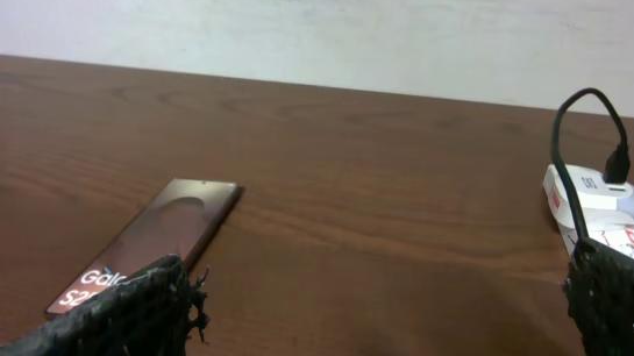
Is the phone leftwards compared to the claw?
yes
